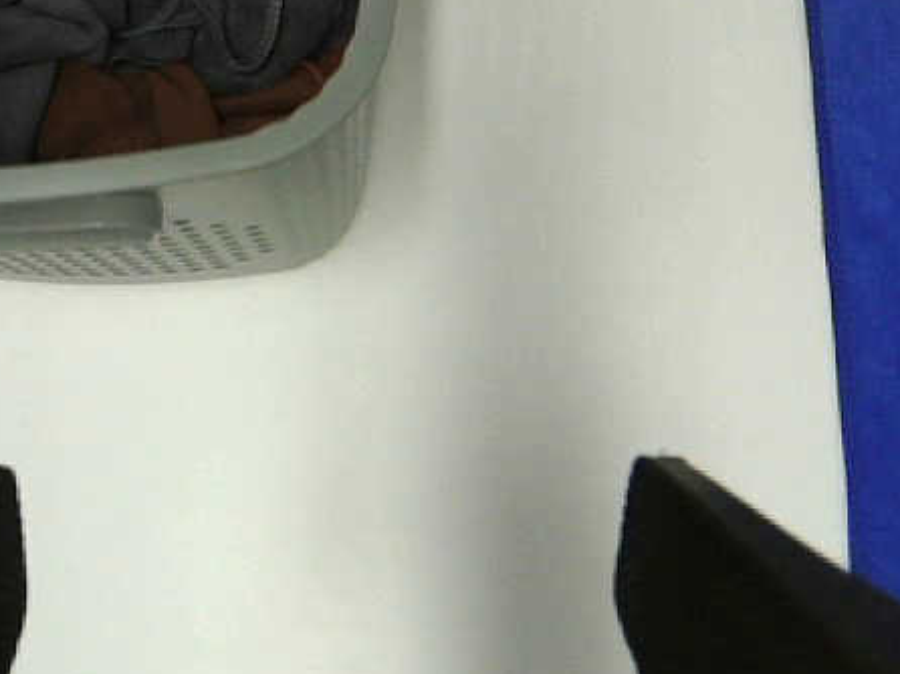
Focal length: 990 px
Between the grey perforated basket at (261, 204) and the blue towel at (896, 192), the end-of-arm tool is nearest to the grey perforated basket.
